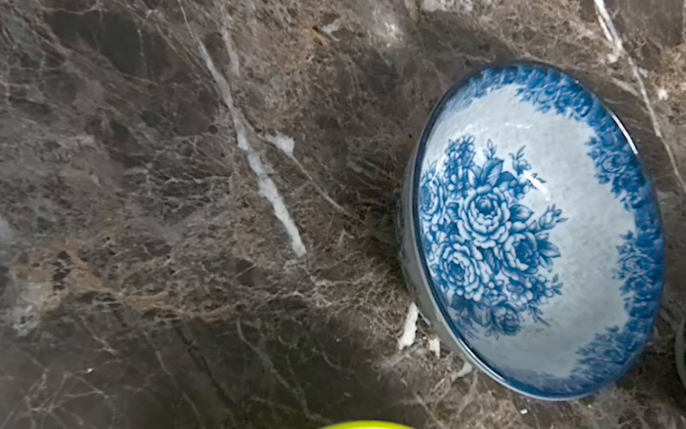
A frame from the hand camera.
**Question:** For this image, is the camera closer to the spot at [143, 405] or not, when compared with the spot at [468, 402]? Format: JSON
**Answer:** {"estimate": true}

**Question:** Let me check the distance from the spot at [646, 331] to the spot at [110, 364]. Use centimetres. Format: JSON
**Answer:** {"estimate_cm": 18.9}

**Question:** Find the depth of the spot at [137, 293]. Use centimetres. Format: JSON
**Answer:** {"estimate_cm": 19.7}

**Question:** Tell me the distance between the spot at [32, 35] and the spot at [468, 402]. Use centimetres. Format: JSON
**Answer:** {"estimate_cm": 20.5}

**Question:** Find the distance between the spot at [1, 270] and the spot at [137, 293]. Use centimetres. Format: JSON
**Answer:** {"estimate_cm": 3.9}

